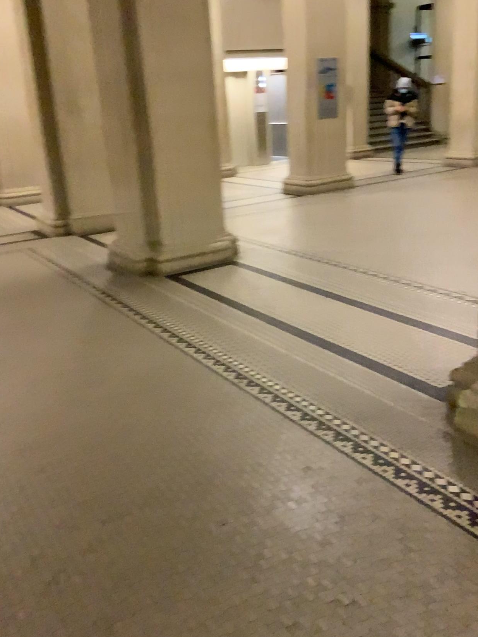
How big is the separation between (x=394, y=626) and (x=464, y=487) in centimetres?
77

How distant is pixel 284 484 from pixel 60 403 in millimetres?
1439

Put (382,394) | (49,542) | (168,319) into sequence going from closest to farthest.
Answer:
(49,542) < (382,394) < (168,319)

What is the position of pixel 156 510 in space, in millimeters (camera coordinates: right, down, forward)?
(-323, 752, 2460)

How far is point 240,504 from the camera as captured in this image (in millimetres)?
2471

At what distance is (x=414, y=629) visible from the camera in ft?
6.13

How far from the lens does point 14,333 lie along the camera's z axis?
177 inches

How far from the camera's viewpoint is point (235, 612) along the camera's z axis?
196 cm

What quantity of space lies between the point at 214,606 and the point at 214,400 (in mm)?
1435

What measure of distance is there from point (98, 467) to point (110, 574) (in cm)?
69

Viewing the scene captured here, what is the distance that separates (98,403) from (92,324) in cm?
131

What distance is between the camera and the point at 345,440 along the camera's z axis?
2874 millimetres

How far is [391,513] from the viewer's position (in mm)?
2365

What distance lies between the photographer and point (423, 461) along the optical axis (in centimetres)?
267

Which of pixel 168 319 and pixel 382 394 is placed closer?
pixel 382 394

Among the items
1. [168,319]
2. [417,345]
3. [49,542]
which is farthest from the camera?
[168,319]

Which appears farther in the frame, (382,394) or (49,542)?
(382,394)

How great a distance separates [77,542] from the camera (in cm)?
231

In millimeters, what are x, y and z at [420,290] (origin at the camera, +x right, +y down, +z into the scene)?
(1398, -220, 4791)

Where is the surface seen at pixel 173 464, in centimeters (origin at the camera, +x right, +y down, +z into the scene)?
(-29, 64, 277)

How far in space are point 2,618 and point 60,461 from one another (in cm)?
90

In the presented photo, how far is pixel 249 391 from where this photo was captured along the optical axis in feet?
11.2

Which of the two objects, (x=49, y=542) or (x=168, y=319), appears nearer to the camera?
(x=49, y=542)
